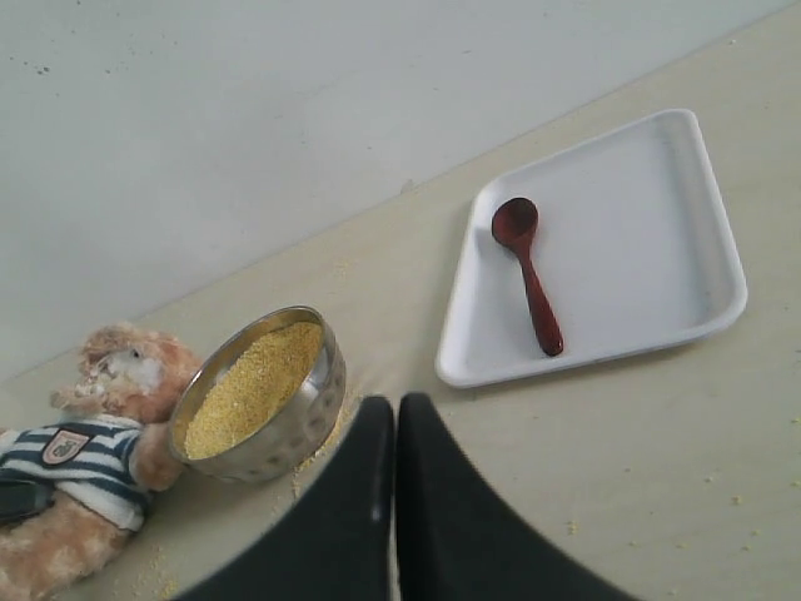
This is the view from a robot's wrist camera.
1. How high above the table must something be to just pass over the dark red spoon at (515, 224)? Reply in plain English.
Its top is 1.9 cm up.
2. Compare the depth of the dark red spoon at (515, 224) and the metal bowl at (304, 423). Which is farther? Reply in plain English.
I think the dark red spoon.
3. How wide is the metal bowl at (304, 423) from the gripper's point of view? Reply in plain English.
Something like 12.5 cm.
